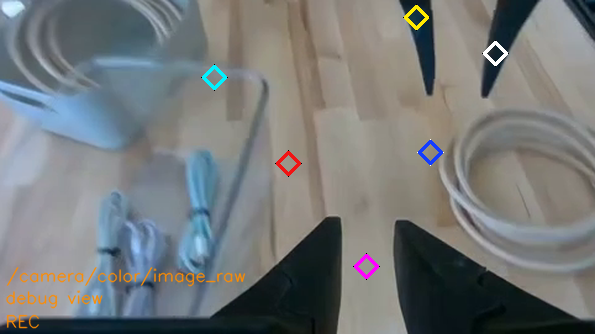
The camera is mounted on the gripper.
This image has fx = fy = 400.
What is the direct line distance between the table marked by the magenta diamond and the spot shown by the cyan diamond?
26.5 cm
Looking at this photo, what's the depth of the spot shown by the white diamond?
22.3 cm
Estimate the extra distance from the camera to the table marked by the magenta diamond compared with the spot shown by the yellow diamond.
8.7 cm
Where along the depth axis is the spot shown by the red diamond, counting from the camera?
37.0 cm
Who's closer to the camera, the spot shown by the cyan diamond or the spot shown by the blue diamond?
the spot shown by the blue diamond
